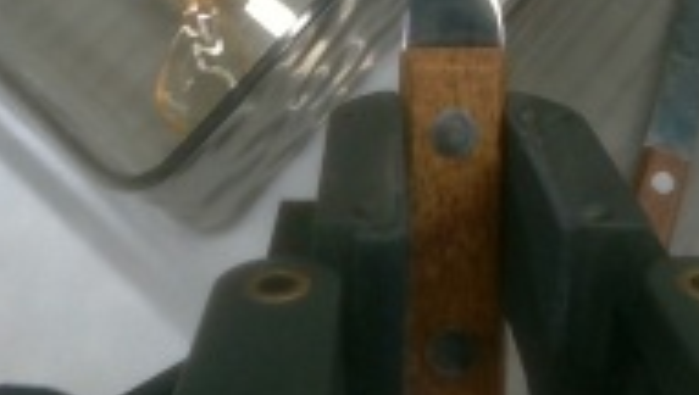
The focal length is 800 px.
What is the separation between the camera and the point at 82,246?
0.233 m

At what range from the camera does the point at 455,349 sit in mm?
87

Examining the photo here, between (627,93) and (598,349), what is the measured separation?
17.6 centimetres

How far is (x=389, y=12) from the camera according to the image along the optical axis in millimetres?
207

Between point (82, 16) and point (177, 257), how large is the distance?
0.266 feet

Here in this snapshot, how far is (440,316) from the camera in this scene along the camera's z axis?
3.40 inches

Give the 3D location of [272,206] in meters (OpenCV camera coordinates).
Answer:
(-0.022, 0.002, 0.232)

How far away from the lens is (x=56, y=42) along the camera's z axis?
0.797ft

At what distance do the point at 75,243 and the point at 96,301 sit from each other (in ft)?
0.060

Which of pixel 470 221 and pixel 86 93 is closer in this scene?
pixel 470 221

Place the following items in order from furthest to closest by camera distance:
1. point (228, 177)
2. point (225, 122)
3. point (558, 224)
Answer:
point (228, 177)
point (225, 122)
point (558, 224)

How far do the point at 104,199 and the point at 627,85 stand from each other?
15.7cm

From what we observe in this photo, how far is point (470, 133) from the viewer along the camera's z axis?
84 millimetres

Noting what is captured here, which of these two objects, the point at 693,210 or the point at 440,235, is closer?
the point at 440,235

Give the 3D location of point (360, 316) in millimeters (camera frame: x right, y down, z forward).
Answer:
(1, 10, 72)

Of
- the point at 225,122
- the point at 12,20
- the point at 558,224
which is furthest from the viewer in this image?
the point at 12,20

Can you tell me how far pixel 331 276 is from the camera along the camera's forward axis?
0.071 m

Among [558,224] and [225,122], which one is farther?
[225,122]

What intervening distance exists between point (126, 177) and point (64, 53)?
4.10 inches

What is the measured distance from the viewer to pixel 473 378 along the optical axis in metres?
0.086

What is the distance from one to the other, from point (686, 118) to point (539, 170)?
0.167m

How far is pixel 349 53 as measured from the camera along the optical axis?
20.4 centimetres

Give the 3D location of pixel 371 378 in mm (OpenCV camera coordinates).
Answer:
(2, 16, 73)
